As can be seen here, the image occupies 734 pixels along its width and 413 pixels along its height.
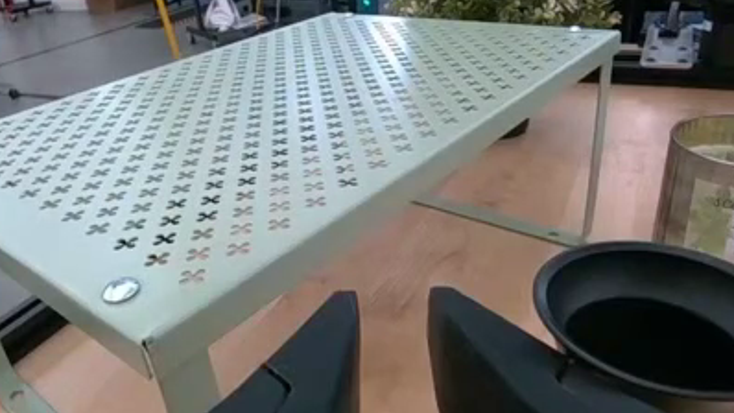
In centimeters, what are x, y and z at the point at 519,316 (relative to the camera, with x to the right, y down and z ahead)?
(8.4, 6.1, 33.8)

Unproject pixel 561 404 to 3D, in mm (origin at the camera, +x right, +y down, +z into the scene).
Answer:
(21, 21, 65)

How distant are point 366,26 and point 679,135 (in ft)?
0.657

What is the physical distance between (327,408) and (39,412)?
0.288 m

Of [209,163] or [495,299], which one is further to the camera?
[495,299]

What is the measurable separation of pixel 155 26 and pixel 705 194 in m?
5.115

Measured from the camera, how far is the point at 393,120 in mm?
243

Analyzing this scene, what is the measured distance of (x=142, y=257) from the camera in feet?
0.528

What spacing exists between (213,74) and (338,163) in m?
0.142

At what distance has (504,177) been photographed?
48.8 cm

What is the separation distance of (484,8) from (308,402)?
1.447 feet

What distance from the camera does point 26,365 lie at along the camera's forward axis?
323 mm

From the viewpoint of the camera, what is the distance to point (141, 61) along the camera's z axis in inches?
153.95

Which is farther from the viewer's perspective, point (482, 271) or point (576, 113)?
point (576, 113)

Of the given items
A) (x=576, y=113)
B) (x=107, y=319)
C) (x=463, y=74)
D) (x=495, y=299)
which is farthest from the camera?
(x=576, y=113)

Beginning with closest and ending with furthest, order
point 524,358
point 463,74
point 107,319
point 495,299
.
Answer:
point 524,358, point 107,319, point 463,74, point 495,299

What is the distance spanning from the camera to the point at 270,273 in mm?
159

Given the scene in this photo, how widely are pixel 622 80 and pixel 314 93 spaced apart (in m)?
0.514

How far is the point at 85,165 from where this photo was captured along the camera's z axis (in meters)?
0.218

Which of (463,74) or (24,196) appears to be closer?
(24,196)

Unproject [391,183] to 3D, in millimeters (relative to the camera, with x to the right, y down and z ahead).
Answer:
(8, -8, 196)

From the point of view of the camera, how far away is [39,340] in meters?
0.341

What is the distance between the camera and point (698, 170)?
0.306 m
